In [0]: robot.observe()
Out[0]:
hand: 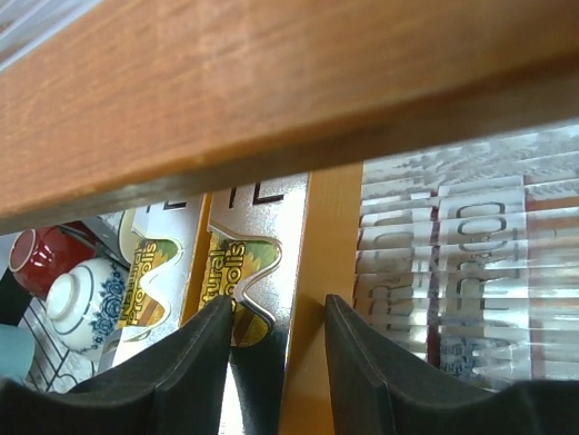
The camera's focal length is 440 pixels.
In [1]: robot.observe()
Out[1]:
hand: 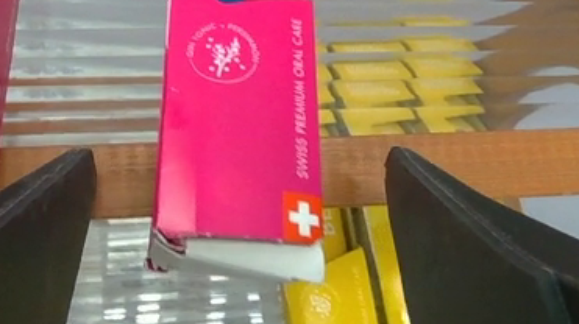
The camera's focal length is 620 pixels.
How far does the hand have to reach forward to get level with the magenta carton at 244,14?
Estimated 2.6 cm.
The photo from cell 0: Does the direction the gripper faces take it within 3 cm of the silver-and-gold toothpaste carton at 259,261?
yes
